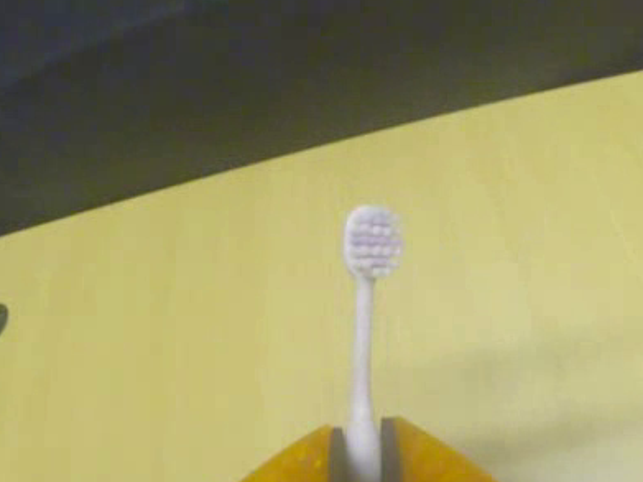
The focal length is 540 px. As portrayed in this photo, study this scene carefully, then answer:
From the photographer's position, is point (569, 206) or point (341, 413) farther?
point (569, 206)

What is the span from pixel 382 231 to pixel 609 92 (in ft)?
1.381

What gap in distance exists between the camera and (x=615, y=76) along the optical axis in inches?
17.70

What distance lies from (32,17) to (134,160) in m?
0.204

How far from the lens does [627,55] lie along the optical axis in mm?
425

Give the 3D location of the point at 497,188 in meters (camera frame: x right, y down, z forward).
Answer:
(0.144, -0.048, 0.413)

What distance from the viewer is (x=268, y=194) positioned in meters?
0.498

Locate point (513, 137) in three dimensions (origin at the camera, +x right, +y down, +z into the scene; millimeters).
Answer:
(173, -105, 444)

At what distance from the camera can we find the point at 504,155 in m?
0.434

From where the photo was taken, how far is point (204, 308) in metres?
0.429

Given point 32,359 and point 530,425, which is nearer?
point 530,425

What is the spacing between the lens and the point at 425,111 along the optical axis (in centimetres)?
48.8

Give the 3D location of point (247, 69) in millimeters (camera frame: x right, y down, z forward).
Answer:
(-67, -169, 437)

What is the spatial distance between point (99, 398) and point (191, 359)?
0.099m

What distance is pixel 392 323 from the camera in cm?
36.5

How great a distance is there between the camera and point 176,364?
15.77 inches

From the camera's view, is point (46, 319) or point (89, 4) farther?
point (46, 319)

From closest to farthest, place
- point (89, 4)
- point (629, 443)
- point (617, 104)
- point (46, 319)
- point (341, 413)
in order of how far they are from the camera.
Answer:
point (629, 443) → point (341, 413) → point (89, 4) → point (617, 104) → point (46, 319)

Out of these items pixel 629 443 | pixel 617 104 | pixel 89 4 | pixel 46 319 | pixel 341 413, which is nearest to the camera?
pixel 629 443

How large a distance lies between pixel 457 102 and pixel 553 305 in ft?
0.829

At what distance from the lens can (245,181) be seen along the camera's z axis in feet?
1.718

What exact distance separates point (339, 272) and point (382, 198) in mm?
89

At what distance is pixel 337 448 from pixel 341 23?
0.378m
